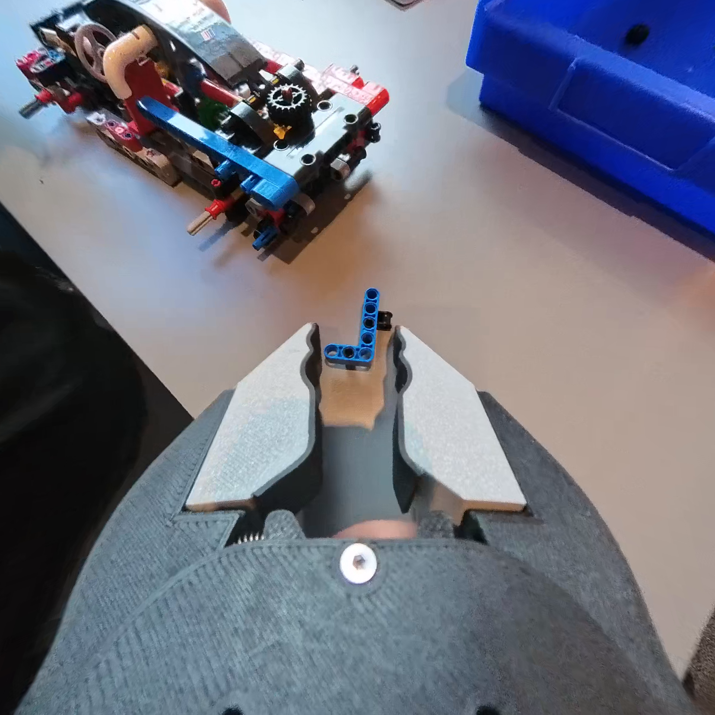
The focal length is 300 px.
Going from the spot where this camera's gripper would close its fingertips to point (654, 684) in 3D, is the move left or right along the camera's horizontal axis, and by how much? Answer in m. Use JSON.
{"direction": "right", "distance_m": 0.041}

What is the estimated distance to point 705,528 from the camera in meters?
0.126

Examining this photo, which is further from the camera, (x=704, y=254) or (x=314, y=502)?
(x=704, y=254)

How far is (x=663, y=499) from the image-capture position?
130 millimetres

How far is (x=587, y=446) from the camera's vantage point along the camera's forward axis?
13.8 centimetres

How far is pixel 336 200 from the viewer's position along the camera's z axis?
189mm

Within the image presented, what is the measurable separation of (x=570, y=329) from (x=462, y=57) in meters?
0.232

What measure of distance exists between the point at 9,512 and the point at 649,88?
16.08 inches

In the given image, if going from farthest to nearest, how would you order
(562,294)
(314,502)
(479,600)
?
(562,294)
(314,502)
(479,600)

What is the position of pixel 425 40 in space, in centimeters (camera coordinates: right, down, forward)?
(5.4, -25.4, 24.0)

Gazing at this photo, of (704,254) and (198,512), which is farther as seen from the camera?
(704,254)

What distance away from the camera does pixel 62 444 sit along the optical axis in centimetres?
20.0

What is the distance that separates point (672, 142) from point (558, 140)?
0.062m

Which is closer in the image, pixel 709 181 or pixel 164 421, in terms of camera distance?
pixel 709 181

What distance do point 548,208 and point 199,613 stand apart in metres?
0.236

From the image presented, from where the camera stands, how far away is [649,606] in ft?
0.387

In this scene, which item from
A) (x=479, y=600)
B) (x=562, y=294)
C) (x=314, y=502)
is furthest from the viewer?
(x=562, y=294)

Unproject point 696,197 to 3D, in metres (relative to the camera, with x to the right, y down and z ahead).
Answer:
(0.185, -0.088, 0.164)

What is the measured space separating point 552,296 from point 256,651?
0.614 feet

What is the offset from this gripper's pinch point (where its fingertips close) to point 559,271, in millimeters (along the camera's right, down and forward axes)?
(114, -35, 16)

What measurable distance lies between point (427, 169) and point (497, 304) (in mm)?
104

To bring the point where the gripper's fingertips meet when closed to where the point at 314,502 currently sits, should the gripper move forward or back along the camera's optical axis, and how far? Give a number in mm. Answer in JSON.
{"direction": "back", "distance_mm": 19}

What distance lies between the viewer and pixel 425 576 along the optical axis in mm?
48

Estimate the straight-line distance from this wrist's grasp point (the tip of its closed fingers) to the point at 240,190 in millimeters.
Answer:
103

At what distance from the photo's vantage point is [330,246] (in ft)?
0.582

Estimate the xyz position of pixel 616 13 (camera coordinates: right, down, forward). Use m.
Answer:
(0.211, -0.280, 0.244)

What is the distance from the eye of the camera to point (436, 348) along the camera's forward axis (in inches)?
6.13
